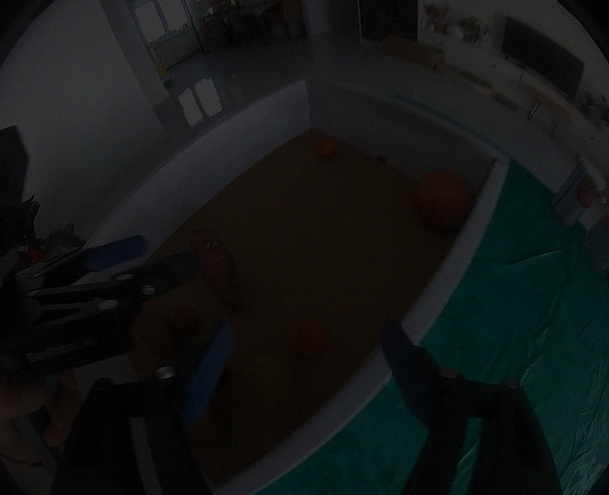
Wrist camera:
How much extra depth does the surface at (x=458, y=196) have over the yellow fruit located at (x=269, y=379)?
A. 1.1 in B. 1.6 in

A

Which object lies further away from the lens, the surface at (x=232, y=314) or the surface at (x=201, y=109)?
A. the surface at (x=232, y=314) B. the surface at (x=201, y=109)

B

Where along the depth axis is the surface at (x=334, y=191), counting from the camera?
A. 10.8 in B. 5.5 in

A

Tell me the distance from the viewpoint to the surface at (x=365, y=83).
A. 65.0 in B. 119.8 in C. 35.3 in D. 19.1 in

D

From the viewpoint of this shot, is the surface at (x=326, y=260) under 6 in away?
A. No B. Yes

A

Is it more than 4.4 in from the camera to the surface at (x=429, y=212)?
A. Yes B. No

A

